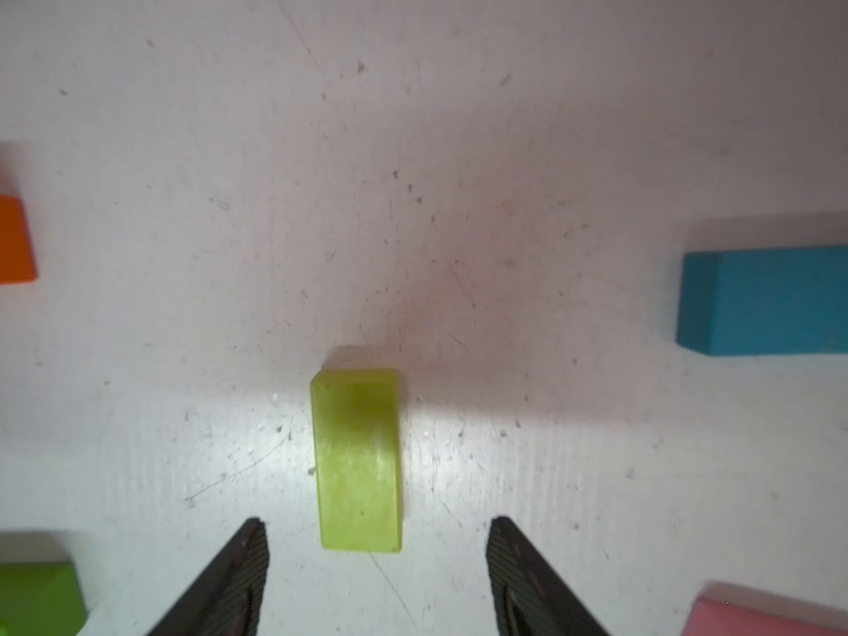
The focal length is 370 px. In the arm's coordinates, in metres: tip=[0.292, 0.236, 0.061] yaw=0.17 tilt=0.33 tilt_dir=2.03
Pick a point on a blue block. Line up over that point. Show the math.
Blue block: at (733, 297)
Spot straight below the gripper: (395, 467)
Offset right in the image ≈ 0.100 m
Offset up in the image ≈ 0.057 m
Image right, in the arm's axes = (cos(yaw), sin(yaw)) = (cos(0.17), sin(0.17)) = (0.986, 0.169)
Image up, in the arm's axes = (-sin(yaw), cos(yaw)) = (-0.169, 0.986)
Move = offset right × image right + offset up × image up = 0.100 × (0.986, 0.169) + 0.057 × (-0.169, 0.986) = (0.089, 0.073) m
New position = tip + move = (0.292, 0.236) + (0.089, 0.073) = (0.381, 0.309) m
Distance to move = √(0.089² + 0.073²) = 0.115 m
Lined up already (within 0.02 m)? 0.115 ≥ 0.02, so no
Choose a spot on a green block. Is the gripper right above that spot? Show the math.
Green block: at (353, 395)
Spot straight below the gripper: (395, 467)
Offset right in the image ≈ -0.014 m
Offset up in the image ≈ 0.024 m
Image right, in the arm's axes = (cos(yaw), sin(yaw)) = (cos(0.17), sin(0.17)) = (0.986, 0.169)
Image up, in the arm's axes = (-sin(yaw), cos(yaw)) = (-0.169, 0.986)
Move = offset right × image right + offset up × image up = -0.014 × (0.986, 0.169) + 0.024 × (-0.169, 0.986) = (-0.018, 0.021) m
New position = tip + move = (0.292, 0.236) + (-0.018, 0.021) = (0.274, 0.257) m
Distance to move = √((-0.018)² + 0.021²) = 0.028 m
Lined up (within 0.02 m)? 0.028 ≥ 0.02, so no
